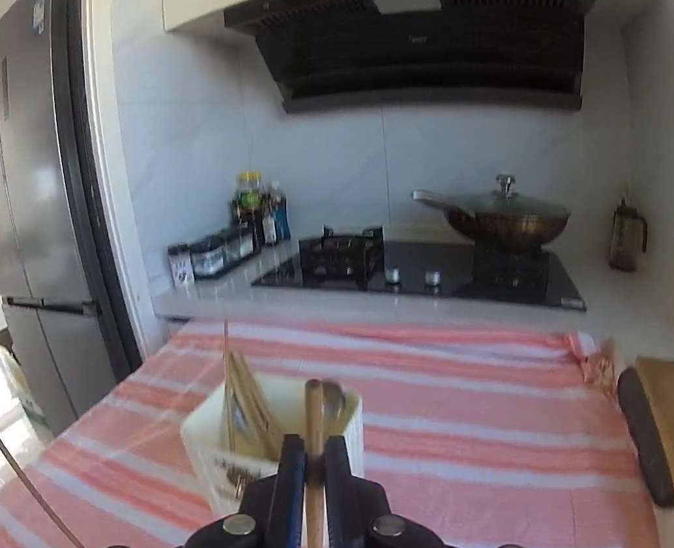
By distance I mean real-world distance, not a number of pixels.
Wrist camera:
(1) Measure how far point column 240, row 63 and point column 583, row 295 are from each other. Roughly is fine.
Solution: 126 cm
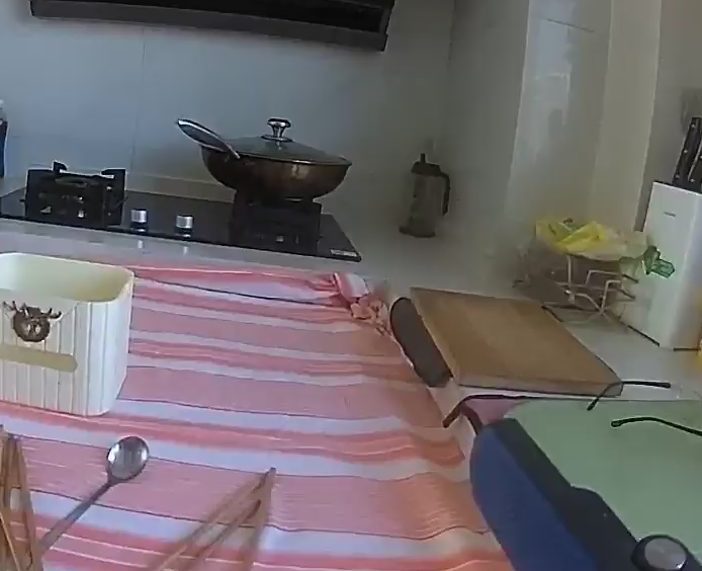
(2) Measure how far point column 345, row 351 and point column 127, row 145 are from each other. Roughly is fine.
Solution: 94 cm
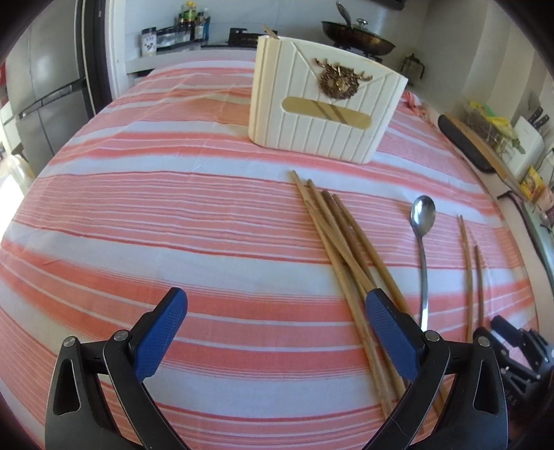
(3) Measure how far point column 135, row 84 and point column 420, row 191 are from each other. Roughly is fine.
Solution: 84 cm
